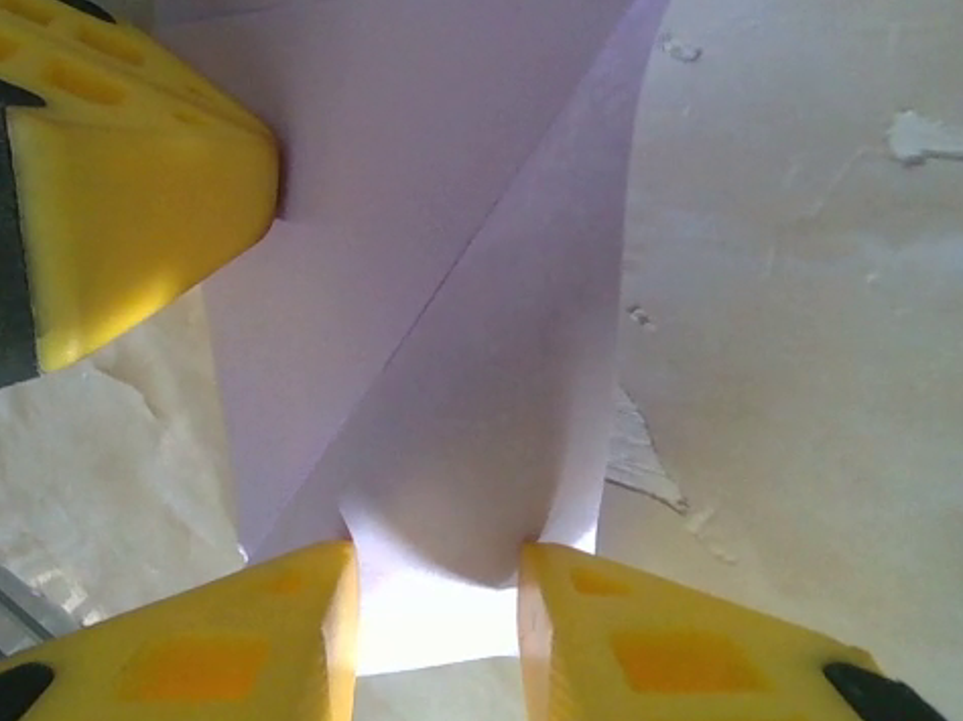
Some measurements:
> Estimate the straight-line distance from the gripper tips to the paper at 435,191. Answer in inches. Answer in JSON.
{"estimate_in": 1.9}
